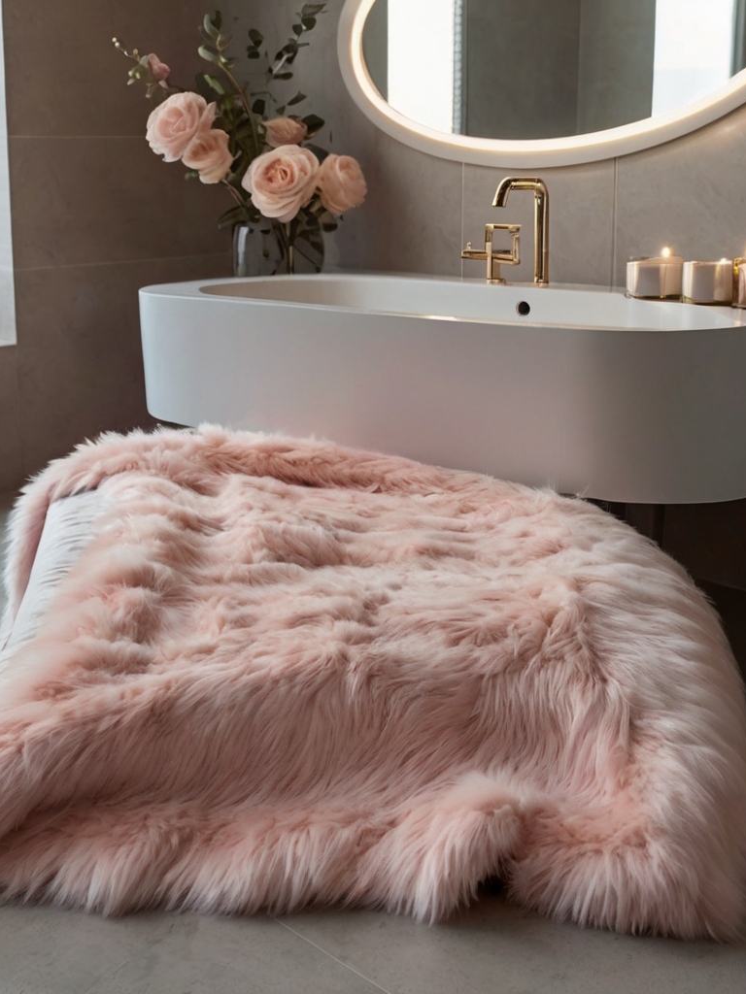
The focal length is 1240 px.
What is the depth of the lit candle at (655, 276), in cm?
260.7
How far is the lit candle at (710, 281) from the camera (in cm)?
247.5
